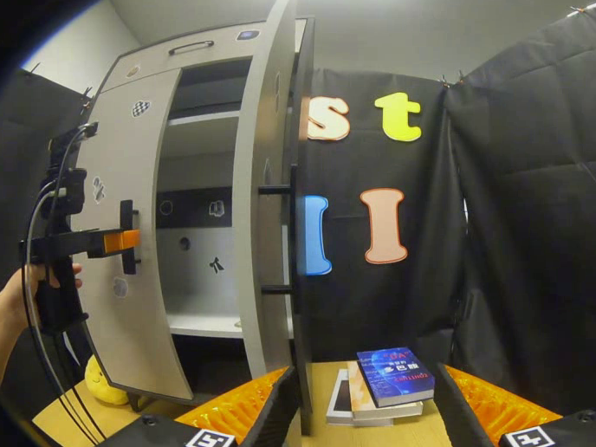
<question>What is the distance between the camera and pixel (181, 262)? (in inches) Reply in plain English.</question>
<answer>The distance between the lens and pixel (181, 262) is 28.5 inches.</answer>
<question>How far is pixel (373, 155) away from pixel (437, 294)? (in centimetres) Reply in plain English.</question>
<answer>As the crow flies, pixel (373, 155) to pixel (437, 294) is 58.9 centimetres.</answer>
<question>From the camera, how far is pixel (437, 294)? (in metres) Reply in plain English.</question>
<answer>The camera sees pixel (437, 294) at a depth of 0.829 metres.</answer>
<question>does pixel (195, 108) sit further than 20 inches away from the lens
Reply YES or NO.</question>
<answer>YES</answer>
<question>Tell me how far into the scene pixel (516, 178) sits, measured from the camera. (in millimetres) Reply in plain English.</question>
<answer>The z-distance from the camera to pixel (516, 178) is 580 millimetres.</answer>
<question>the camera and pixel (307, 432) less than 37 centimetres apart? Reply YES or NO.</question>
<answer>NO</answer>
